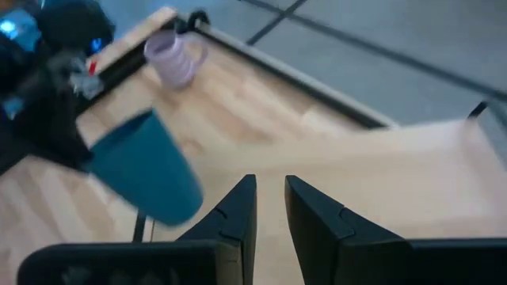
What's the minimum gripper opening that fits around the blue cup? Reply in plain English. The blue cup has a width of 62 mm.
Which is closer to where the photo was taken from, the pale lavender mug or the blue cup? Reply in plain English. Of the pale lavender mug and the blue cup, nearest the camera position is the blue cup.
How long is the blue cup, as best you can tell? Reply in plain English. The maximum extent of the blue cup is roughly 106 mm.
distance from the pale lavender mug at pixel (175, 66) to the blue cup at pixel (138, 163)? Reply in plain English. The distance separating the pale lavender mug at pixel (175, 66) and the blue cup at pixel (138, 163) is roughly 428 mm.
